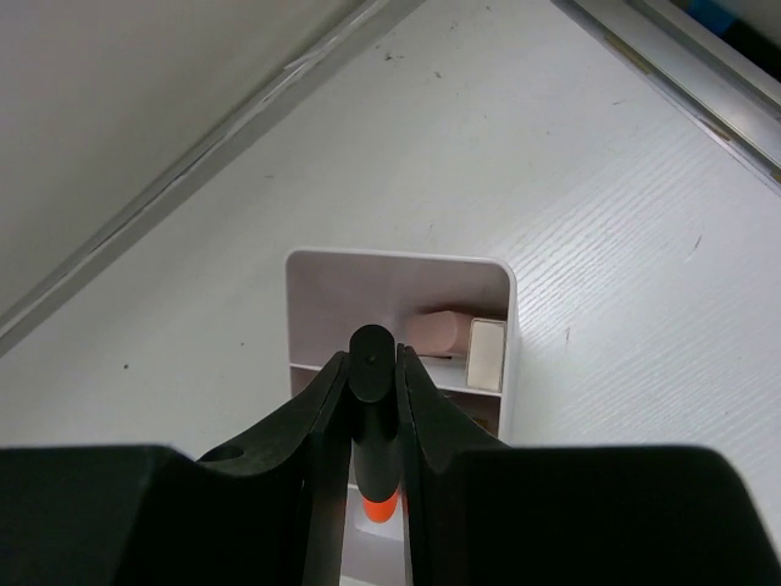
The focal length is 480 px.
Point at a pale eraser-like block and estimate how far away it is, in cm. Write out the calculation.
Location: (486, 341)
Edges: (482, 389), (489, 319)
Size in pixels = sqrt((489 - 482)^2 + (389 - 319)^2) = 70 px
Real size: about 3.0 cm
Distance = focal length * real size / size in pixels = 480 * 3.0 / 70 = 20.6 cm
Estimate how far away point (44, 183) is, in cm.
35.6
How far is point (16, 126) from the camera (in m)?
0.31
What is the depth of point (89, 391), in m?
0.38
